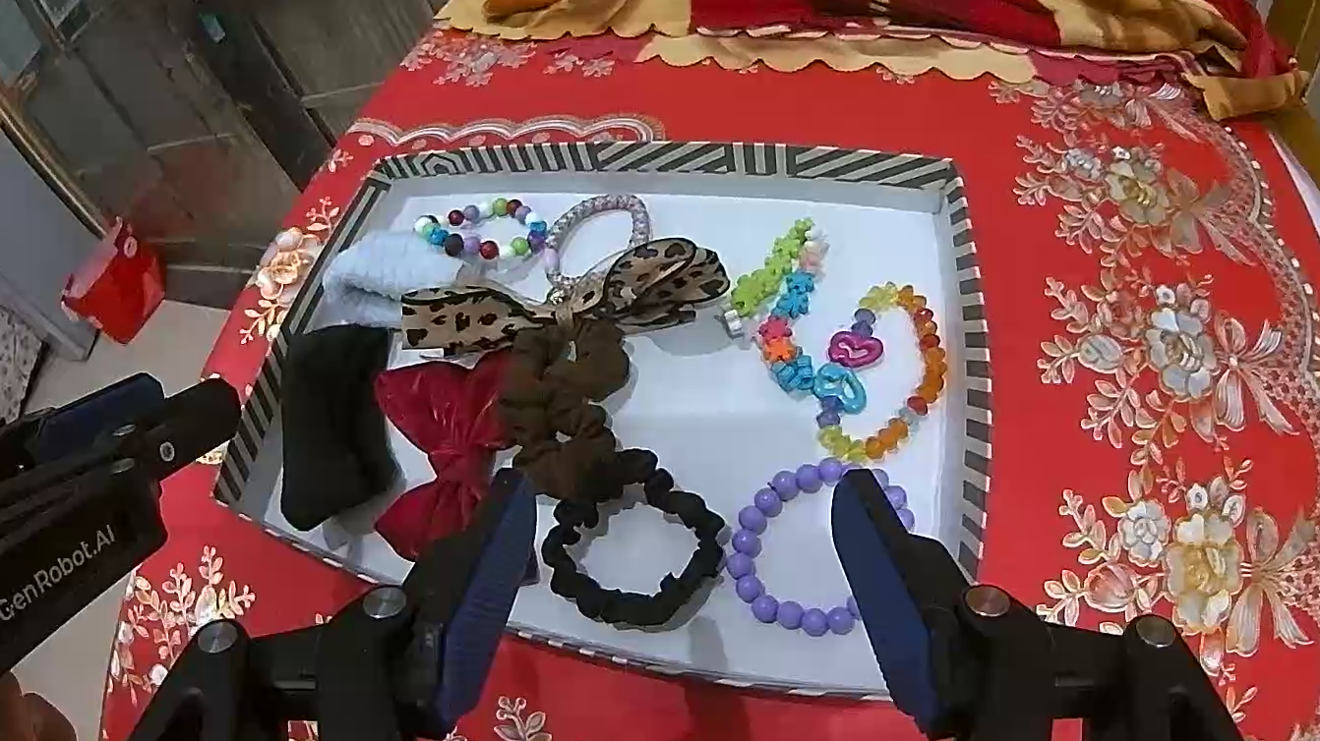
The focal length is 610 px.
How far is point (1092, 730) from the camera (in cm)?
5.3
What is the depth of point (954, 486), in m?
0.202
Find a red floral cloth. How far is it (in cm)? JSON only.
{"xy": [1190, 457], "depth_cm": 19.3}
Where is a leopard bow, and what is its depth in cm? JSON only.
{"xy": [660, 280], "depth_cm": 22.8}
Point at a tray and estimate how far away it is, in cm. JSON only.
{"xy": [704, 404], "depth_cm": 25.0}
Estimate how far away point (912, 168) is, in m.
0.263
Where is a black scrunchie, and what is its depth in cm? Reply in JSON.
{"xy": [632, 466], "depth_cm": 21.9}
